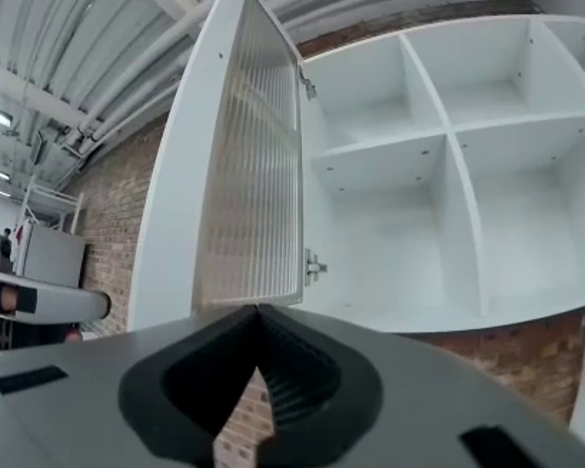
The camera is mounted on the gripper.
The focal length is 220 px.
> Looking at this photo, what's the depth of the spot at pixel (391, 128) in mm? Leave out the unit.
596
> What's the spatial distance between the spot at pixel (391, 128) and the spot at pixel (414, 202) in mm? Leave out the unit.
246
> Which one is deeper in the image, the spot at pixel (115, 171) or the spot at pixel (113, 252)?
spot at pixel (115, 171)
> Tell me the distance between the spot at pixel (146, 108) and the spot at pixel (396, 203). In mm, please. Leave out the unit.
1757
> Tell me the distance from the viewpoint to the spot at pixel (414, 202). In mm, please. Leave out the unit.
538
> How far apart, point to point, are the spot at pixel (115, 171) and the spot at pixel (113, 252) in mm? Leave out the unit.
886
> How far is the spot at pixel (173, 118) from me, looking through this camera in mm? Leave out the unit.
151
